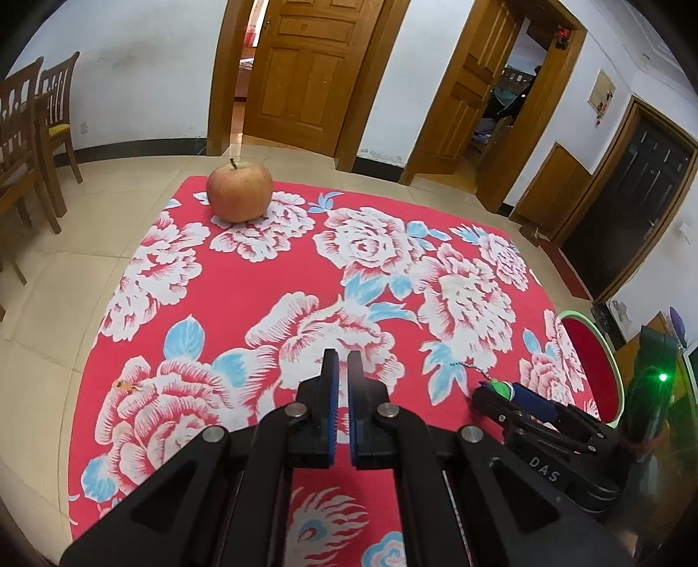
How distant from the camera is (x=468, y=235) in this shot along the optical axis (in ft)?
1.249

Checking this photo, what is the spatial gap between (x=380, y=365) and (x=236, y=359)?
0.347 ft

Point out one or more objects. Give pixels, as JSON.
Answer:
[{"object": "tiled floor", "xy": [60, 279]}]

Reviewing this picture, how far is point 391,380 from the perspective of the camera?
0.628 ft

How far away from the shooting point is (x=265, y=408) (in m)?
0.153

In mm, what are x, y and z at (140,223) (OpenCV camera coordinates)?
(-933, -296, 924)

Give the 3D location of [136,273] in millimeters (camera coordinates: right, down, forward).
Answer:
(-189, -14, 186)

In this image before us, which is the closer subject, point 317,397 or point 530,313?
point 317,397

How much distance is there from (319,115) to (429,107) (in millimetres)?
742

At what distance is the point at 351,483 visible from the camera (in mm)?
134

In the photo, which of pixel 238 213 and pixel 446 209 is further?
pixel 446 209

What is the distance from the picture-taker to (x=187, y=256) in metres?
0.216

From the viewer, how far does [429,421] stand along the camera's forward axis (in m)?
0.175

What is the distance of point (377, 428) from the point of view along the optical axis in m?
0.076

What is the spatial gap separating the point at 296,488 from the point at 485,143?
385.9cm

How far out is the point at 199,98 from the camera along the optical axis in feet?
3.655

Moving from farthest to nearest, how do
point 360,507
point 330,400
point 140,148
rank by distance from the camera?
point 140,148
point 360,507
point 330,400

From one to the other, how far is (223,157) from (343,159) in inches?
31.23
